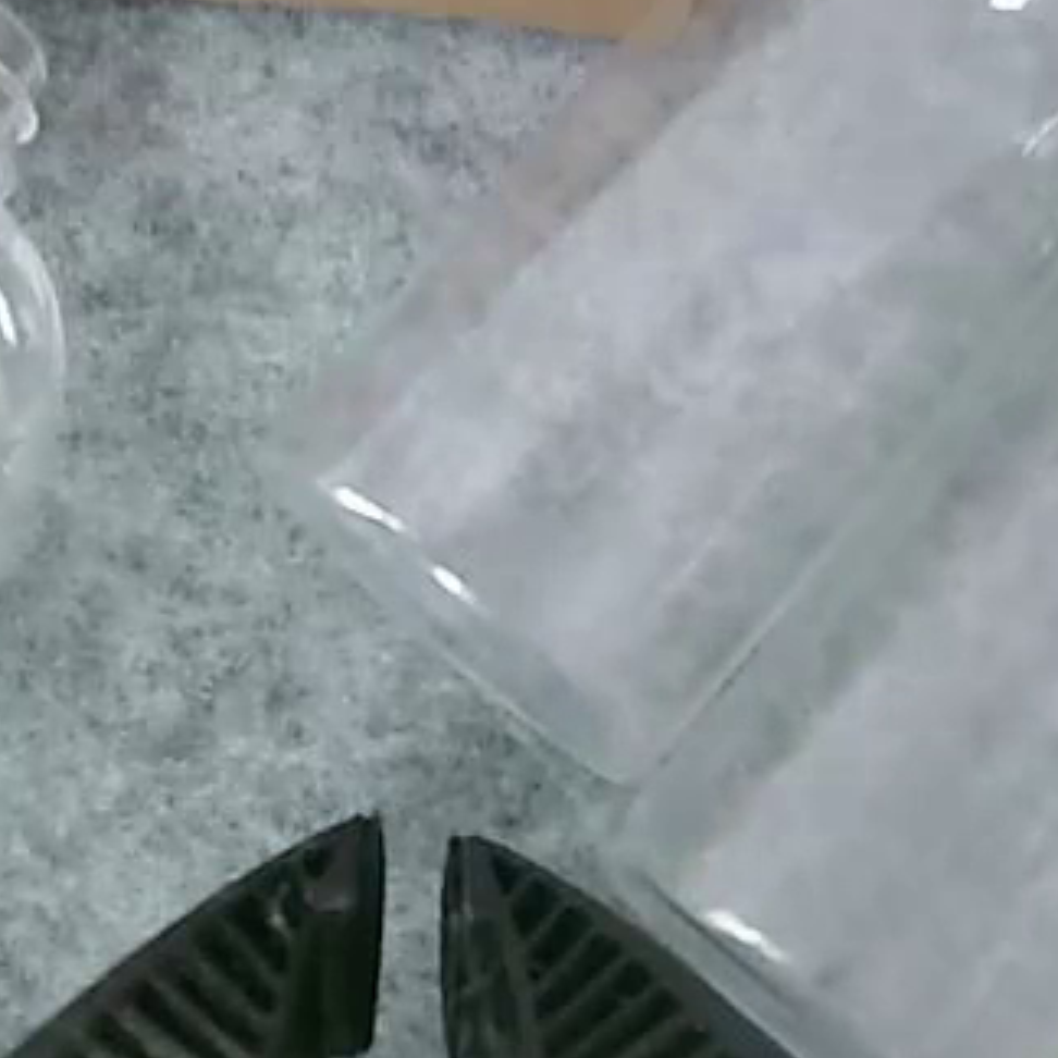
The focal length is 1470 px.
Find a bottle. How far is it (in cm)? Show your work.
Position in the image: (684, 357)
Endpoints: (628, 53), (1004, 391)
Apparent size = sqrt((1004 - 628)^2 + (391 - 53)^2) = 506 px
Real size ≈ 5.2 cm
Depth = focal length * real size / apparent size = 1470 * 5.2 / 506 = 15.1 cm
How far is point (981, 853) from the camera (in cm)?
13.8
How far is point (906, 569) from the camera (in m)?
0.142
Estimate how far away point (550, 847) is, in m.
0.141
